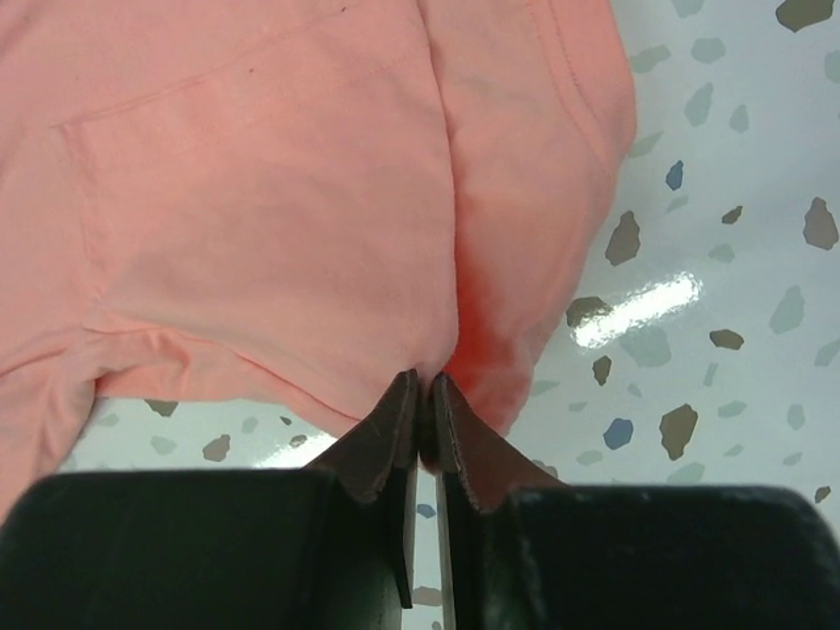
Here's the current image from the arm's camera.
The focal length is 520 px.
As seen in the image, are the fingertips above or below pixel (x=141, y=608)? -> Above
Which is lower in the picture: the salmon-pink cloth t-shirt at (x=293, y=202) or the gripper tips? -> The gripper tips
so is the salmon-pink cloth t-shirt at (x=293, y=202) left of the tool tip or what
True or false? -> True
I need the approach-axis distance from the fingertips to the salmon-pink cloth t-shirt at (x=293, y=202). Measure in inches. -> 4.1
